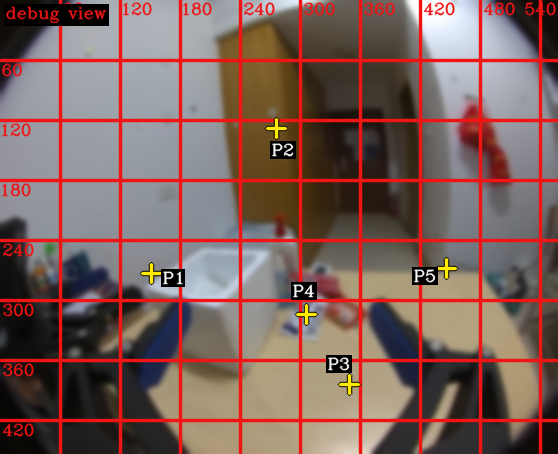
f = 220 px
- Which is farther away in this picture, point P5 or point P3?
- Point P5.
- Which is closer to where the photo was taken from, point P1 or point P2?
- Point P1.
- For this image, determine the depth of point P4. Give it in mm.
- 421 millimetres.
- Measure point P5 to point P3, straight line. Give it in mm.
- 1647 millimetres.
